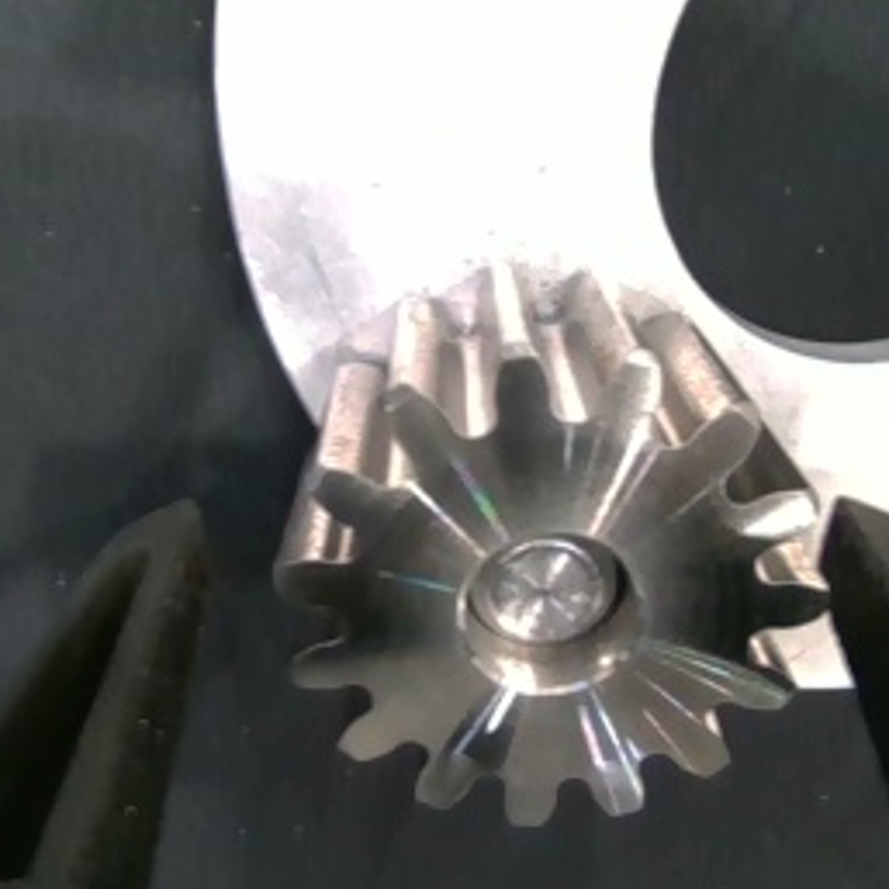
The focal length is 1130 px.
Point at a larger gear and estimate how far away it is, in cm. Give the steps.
Location: (551, 620)
Edge pixels: (308, 476), (775, 626)
Size in the image = √((775 − 308)² + (626 − 476)²) = 490 px
Physical size ≈ 4.6 cm
Depth = focal length × physical size ÷ size in the image = 1130 × 4.6 ÷ 490 = 10.6 cm
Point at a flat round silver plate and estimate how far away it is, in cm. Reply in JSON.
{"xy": [430, 136], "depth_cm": 11.3}
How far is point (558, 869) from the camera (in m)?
0.171
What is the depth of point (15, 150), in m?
0.125
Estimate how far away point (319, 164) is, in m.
0.115
